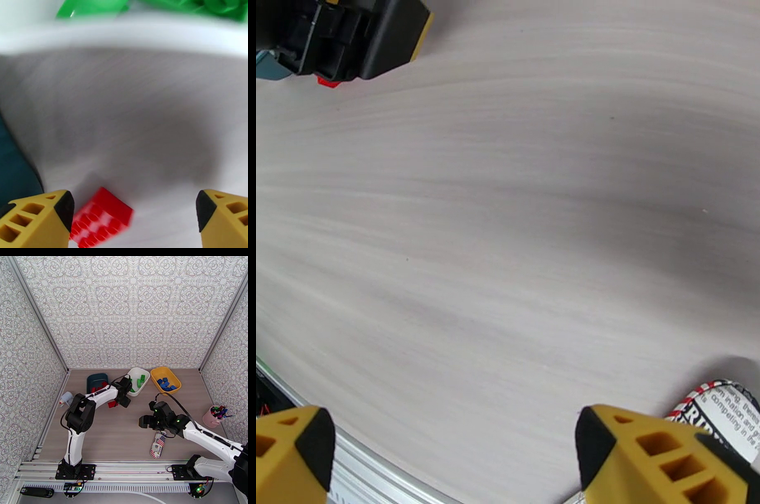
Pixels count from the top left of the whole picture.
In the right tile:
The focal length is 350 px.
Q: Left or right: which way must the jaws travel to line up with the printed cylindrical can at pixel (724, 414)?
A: The printed cylindrical can at pixel (724, 414)? right.
